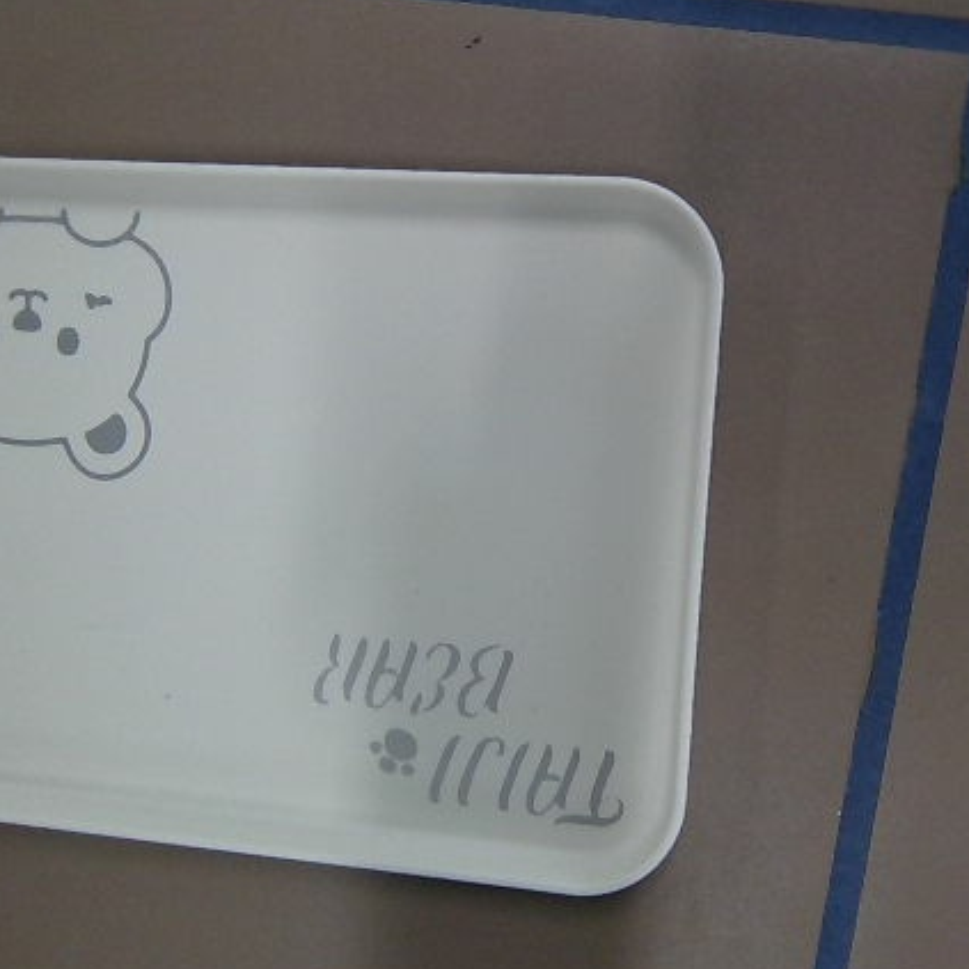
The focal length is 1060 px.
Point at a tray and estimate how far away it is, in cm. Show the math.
Pixel: (273, 493)
Opposite edges: (257, 852), (279, 167)
Apparent size = sqrt((279 - 257)^2 + (852 - 167)^2) = 685 px
Physical size: about 22.4 cm
Distance = focal length * physical size / apparent size = 1060 * 22.4 / 685 = 34.7 cm
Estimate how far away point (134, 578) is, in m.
0.358
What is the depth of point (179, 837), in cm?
35.1
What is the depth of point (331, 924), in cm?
35.3
